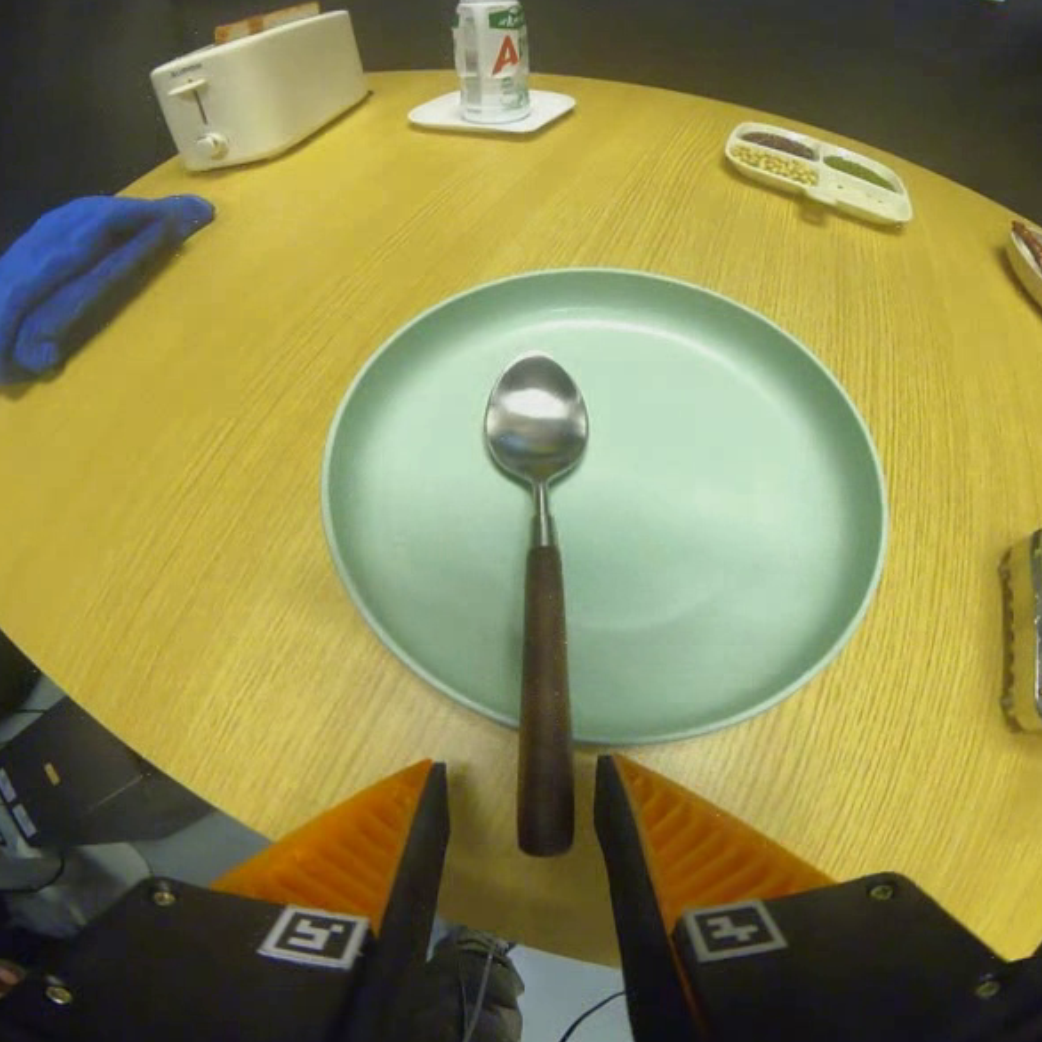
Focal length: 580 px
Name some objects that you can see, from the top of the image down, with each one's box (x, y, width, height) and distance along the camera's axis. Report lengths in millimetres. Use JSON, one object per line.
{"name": "white divided dish", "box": [724, 123, 188, 103], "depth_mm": 316}
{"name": "light green plate", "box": [322, 269, 565, 476], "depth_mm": 197}
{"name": "spoon with wooden handle", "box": [484, 354, 105, 503], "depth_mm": 204}

